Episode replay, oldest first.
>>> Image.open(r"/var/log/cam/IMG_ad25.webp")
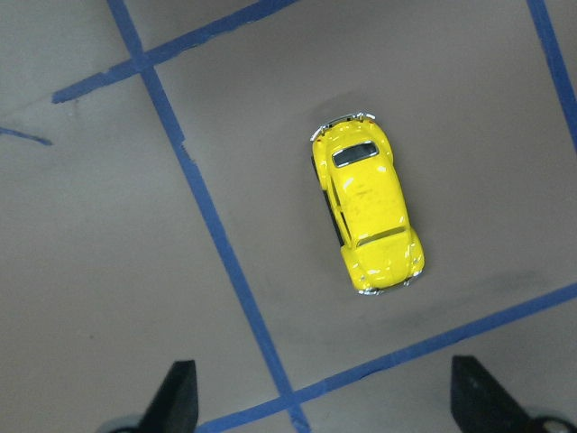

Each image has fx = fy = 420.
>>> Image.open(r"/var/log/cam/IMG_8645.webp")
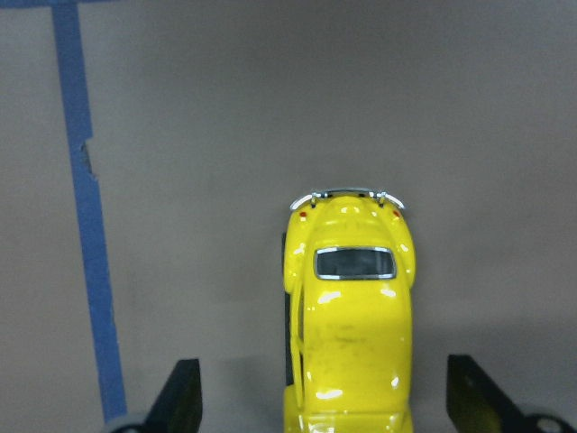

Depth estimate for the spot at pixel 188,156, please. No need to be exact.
16 cm
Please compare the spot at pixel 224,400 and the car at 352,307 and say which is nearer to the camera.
the car at 352,307
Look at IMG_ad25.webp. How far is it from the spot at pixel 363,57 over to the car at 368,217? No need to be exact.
10 cm
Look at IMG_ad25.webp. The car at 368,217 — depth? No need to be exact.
24 cm
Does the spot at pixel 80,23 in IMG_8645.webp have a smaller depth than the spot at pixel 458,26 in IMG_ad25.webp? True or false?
true
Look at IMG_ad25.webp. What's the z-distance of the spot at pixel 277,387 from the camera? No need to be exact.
29 cm
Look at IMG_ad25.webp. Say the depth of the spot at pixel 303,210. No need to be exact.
28 cm
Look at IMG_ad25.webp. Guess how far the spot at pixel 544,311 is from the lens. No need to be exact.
28 cm
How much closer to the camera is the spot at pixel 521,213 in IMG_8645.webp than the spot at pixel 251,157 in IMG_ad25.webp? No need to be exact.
11 cm
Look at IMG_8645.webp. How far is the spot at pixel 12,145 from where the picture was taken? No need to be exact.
16 cm
